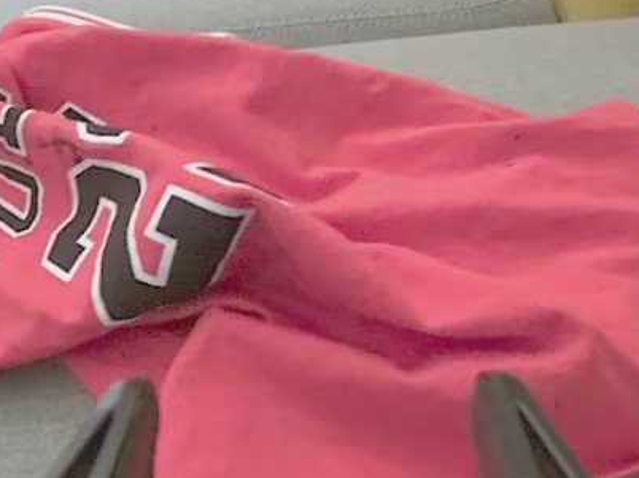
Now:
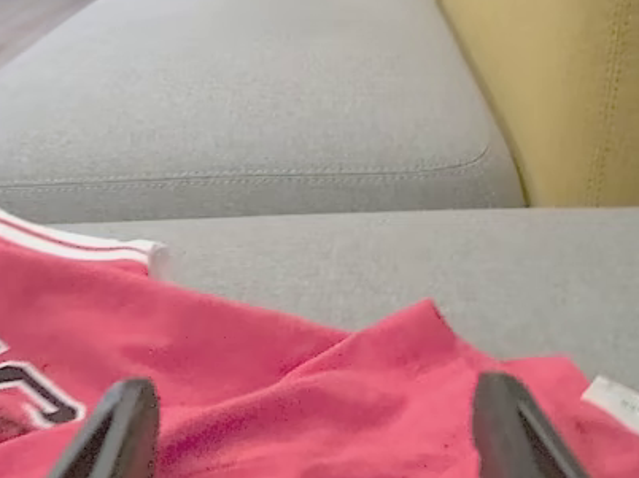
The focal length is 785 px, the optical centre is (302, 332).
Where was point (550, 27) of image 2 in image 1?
out of view
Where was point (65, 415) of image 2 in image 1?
[164, 172]
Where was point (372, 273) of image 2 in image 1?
[426, 71]
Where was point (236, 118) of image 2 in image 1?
out of view
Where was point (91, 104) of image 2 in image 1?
out of view
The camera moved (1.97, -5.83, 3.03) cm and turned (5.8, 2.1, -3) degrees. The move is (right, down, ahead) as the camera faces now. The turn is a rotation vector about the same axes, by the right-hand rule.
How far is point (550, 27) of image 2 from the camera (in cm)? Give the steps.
Same point in image 1: out of view, so can't triangulate
Estimated depth ~ 59.6 cm
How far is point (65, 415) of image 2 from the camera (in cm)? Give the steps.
Same point in image 1: (164, 172)
Lens distortion: small
Without the rotation = (164, 172) rotated by (-5.8, -2.1, 3) degrees = (143, 245)
Disparity in y = 245 - 415 = -170 px
Pixels from centre = 245 - 332 = -87 px
Depth = (focal length * move down - pixels from centre * move ahead) / disparity = (785 * (-5.83) - (-87) * 3.03) / (-170) = (-4576.55 - (-263.61)) / (-170) = -4312.94 / (-170) = 25.4 cm
